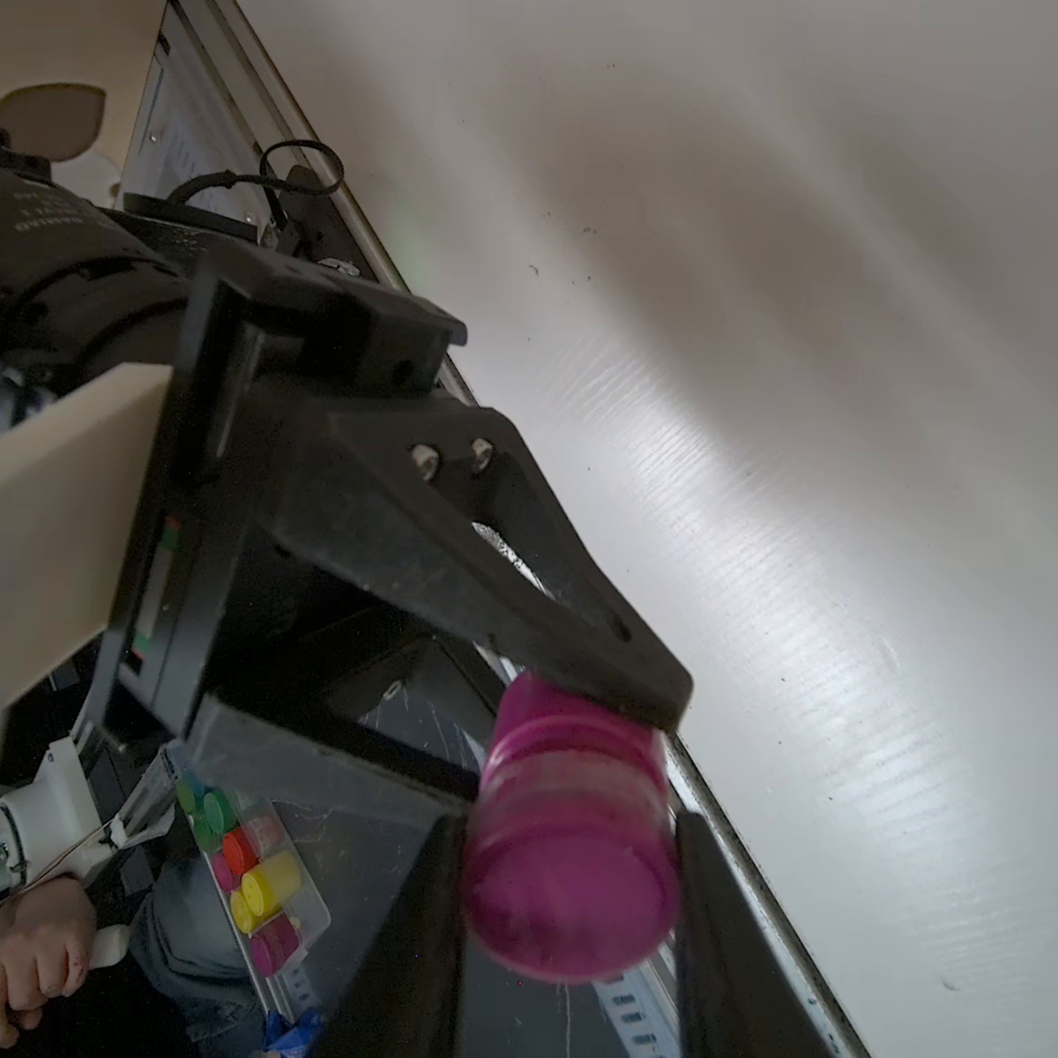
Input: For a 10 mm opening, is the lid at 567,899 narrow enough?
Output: no
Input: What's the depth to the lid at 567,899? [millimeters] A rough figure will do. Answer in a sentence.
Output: Along the camera's viewing axis, the lid at 567,899 is 83 mm out.
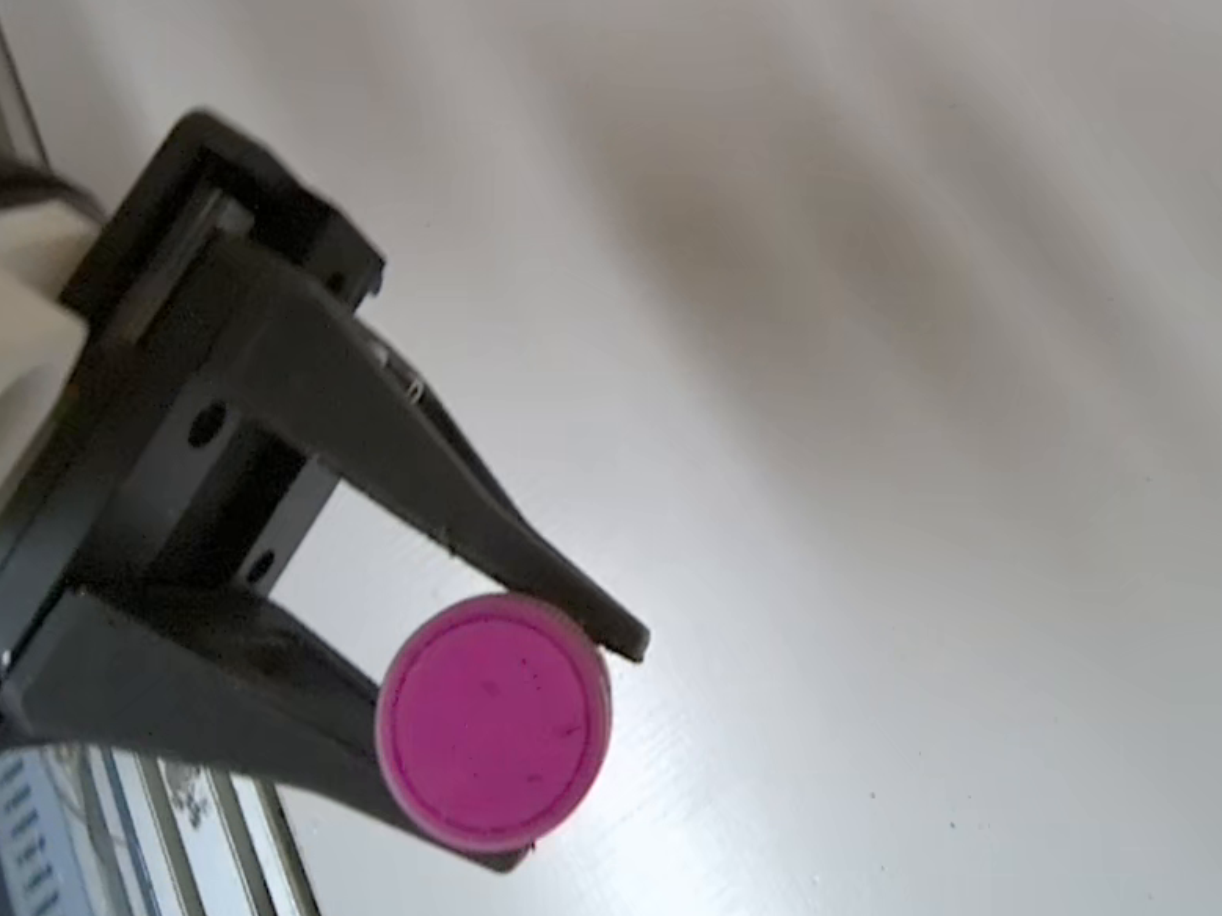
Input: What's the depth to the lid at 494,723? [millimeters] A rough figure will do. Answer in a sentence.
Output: Along the camera's viewing axis, the lid at 494,723 is 159 mm out.
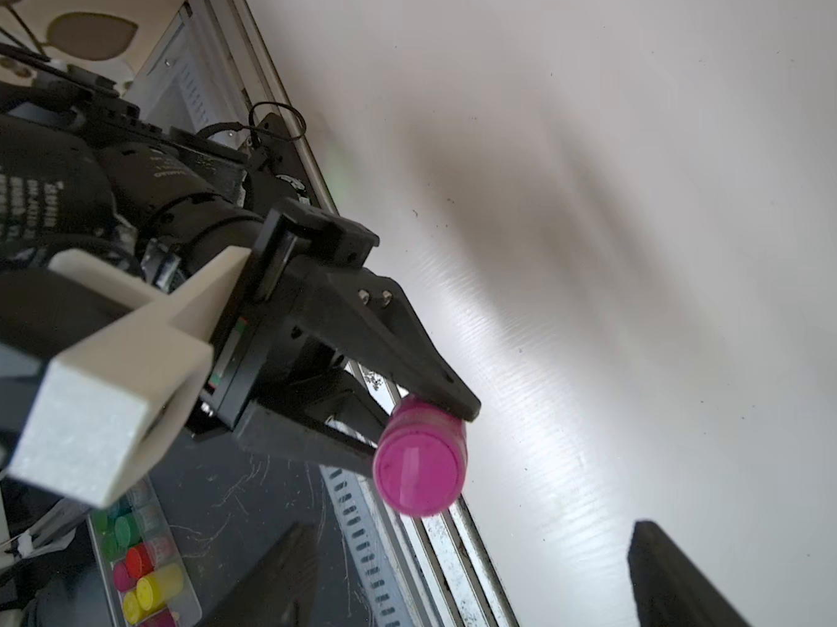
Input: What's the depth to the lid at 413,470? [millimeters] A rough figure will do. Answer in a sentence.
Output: Along the camera's viewing axis, the lid at 413,470 is 146 mm out.
